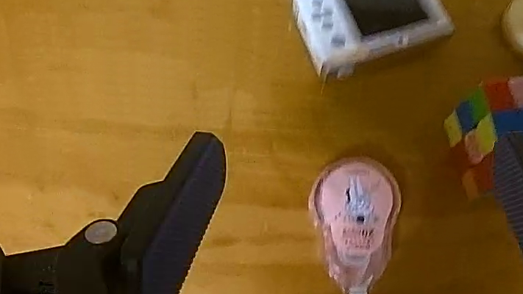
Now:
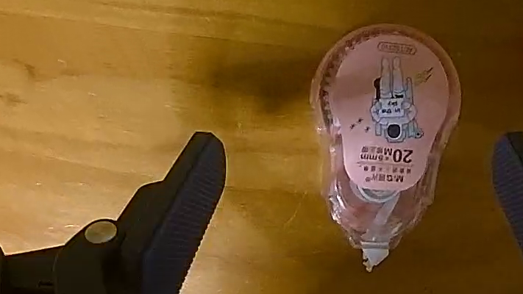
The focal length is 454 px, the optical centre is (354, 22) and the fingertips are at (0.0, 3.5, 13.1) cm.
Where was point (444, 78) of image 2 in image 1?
[388, 186]
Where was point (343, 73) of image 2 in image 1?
[326, 189]
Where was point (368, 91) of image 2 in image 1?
[342, 197]
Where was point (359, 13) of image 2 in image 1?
[333, 154]
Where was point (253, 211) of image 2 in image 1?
[275, 279]
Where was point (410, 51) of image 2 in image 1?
[365, 172]
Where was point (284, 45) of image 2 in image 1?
[288, 176]
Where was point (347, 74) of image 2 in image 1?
[328, 189]
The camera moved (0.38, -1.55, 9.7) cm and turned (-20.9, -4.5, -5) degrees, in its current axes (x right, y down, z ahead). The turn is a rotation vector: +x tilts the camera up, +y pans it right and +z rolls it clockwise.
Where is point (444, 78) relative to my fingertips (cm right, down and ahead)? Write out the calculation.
In image 1: (388, 186)
Lens distortion: too large to triangulate
Depth ≈ 14.0 cm
Right of the camera = (x - centre x) × depth / focal length = (444 - 354) × 14.0 / 454 = 2.8 cm
Down from the camera = (y - centre y) × depth / focal length = (78 - 22) × 14.0 / 454 = 1.7 cm
From the fingertips = (right, down, depth) - fingertips = (2.8, 1.7, 14.0) - (0.0, 3.5, 13.1) = (2.8, -1.8, 0.9) cm
Between the fingers? maybe
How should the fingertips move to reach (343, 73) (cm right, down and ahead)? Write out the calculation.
In image 1: (326, 189)
Lens distortion: too large to triangulate
Depth ≈ 13.6 cm
Right of the camera = (x - centre x) × depth / focal length = (343 - 354) × 13.6 / 454 = -0.3 cm
Down from the camera = (y - centre y) × depth / focal length = (73 - 22) × 13.6 / 454 = 1.5 cm
From the fingertips = (right, down, depth) - fingertips = (-0.3, 1.5, 13.6) - (0.0, 3.5, 13.1) = (-0.3, -2.0, 0.5) cm
Between the fingers? maybe
